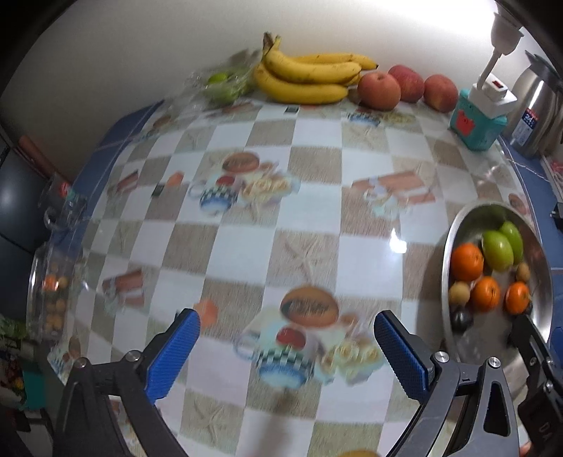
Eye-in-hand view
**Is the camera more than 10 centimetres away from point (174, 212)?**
yes

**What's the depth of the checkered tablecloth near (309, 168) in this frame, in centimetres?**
I'd say 24.7 centimetres.

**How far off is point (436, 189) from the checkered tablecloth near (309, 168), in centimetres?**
Around 16.3 centimetres.

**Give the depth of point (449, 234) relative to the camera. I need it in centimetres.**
Maybe 16.2 centimetres.

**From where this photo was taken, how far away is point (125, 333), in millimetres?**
The camera is 201 millimetres from point (125, 333).

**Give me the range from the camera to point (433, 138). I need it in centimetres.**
Looks like 24.4 centimetres.

